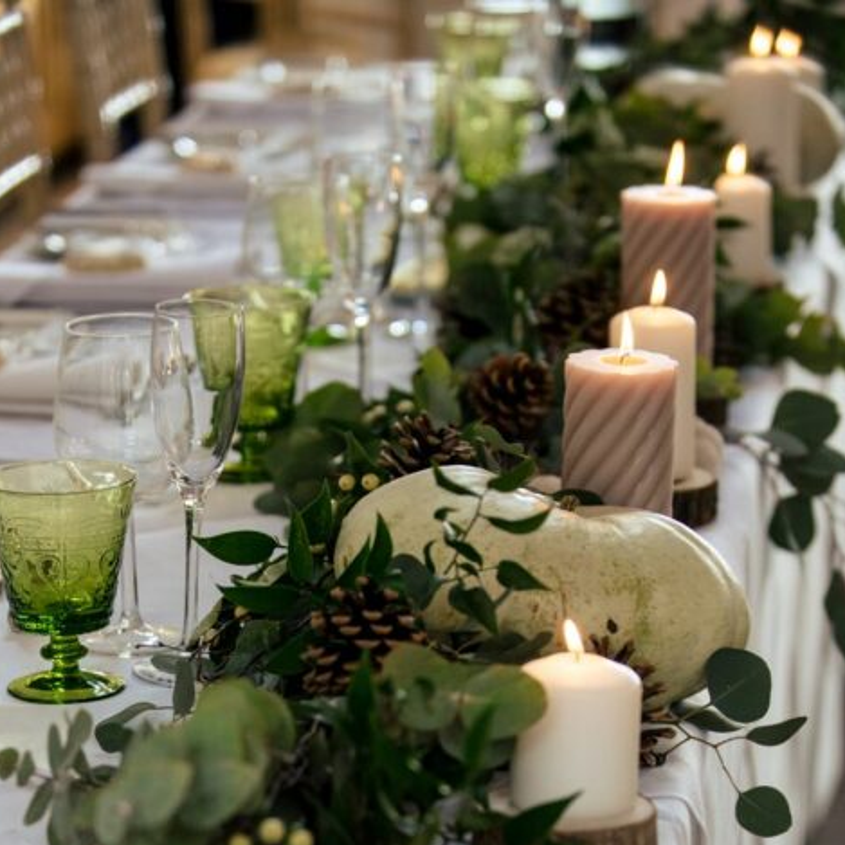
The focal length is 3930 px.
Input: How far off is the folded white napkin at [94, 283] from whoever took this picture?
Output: 337 cm
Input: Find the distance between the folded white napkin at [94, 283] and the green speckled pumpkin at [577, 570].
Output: 138 cm
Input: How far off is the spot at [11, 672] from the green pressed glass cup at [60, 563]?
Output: 10 cm
